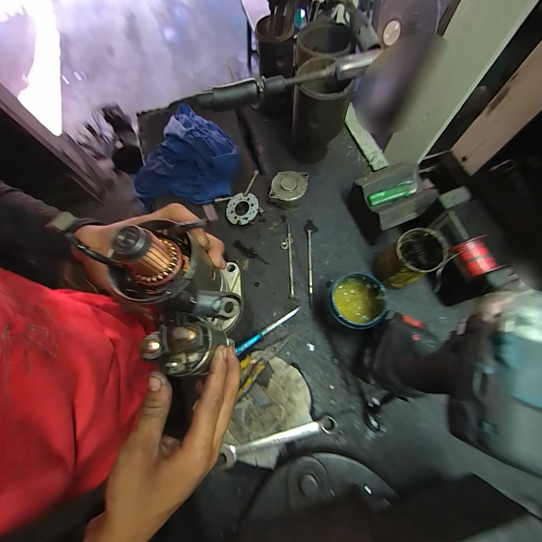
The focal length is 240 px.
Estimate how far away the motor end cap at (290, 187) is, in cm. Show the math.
Edges: (269, 189), (307, 189)
Actual size parallel to the image plane ~ 8.5 cm
Size in the image = 307 - 269 = 38 px
Depth = focal length * actual size / size in the image = 240 * 8.5 / 38 = 53.7 cm
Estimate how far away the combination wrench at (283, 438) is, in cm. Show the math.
Edges: (217, 459), (335, 420)
Actual size parallel to the image plane ~ 20.1 cm
Size in the image = sqrt((335 - 217)**2 + (459 - 420)**2) = 124 px
Depth = focal length * actual size / size in the image = 240 * 20.1 / 124 = 38.9 cm
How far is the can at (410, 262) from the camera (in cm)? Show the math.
Edges: (374, 275), (444, 239)
Actual size parallel to the image plane ~ 14.5 cm
Size in the image = sqrt((444 - 374)**2 + (275 - 239)**2) = 79 px
Depth = focal length * actual size / size in the image = 240 * 14.5 / 79 = 44.1 cm
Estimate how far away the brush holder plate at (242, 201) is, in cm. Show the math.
Edges: (216, 202), (257, 170)
Actual size parallel to the image plane ~ 12.1 cm
Size in the image = sqrt((257 - 216)**2 + (202 - 170)**2) = 52 px
Depth = focal length * actual size / size in the image = 240 * 12.1 / 52 = 55.8 cm
